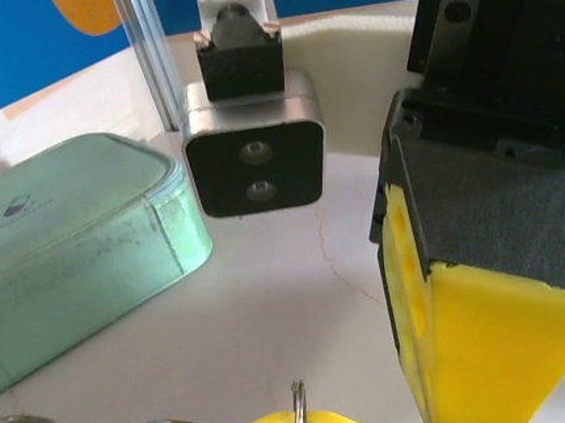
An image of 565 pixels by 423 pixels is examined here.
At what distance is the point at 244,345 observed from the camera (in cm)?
36.5

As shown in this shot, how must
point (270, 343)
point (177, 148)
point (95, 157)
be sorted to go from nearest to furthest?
point (270, 343) < point (95, 157) < point (177, 148)

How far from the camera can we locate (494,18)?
0.122 meters

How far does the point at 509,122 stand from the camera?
12.8 centimetres

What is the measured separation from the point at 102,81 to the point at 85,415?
577 mm

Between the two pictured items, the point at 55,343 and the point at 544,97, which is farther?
the point at 55,343

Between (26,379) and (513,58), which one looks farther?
(26,379)

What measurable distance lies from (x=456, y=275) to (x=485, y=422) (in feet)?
0.100

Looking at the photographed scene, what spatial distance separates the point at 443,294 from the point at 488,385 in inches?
0.80

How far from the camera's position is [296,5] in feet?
2.345

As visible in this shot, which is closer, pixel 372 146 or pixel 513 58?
pixel 513 58

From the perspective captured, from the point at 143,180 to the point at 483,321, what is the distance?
382mm

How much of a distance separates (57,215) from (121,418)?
0.595 ft

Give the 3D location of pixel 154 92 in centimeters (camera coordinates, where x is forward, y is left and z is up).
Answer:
(87.4, 21.2, 19.6)

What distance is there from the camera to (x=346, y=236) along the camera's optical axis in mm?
455

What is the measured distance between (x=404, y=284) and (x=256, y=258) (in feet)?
1.109

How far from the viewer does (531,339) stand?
95mm

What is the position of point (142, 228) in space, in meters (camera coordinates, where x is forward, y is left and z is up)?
(0.419, 0.113, -0.014)

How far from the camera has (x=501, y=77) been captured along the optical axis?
12.4 centimetres

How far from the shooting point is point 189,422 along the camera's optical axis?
12.33 inches

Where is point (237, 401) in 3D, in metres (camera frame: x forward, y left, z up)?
(0.322, 0.028, -0.122)

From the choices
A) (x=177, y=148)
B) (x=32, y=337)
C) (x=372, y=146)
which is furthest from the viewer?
(x=177, y=148)

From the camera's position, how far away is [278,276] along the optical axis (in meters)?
0.427
